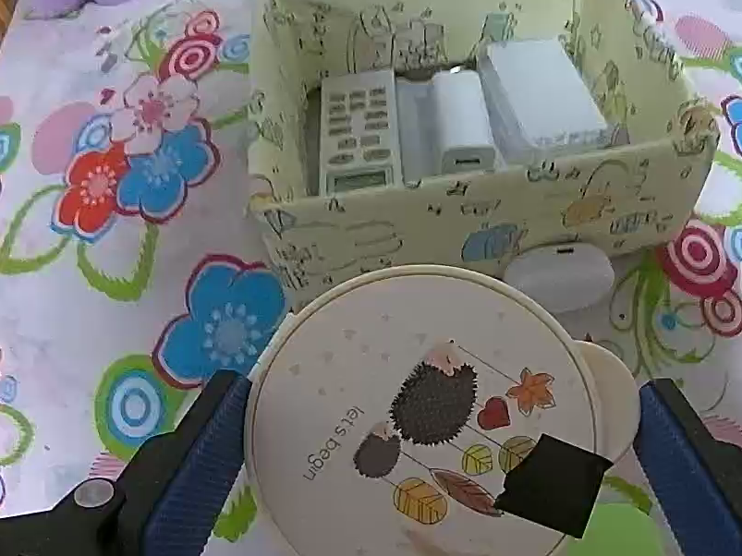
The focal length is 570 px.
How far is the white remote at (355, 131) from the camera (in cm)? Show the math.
Physical span: about 4.2 cm
Endpoints: (321, 134), (397, 129)
Apparent span = sqrt((397 - 321)^2 + (134 - 129)^2) = 76 px
Depth = focal length * physical span / apparent span = 570 * 4.2 / 76 = 31.5 cm
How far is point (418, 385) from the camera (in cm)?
11.0
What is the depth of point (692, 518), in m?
0.079
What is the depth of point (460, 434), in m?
0.106
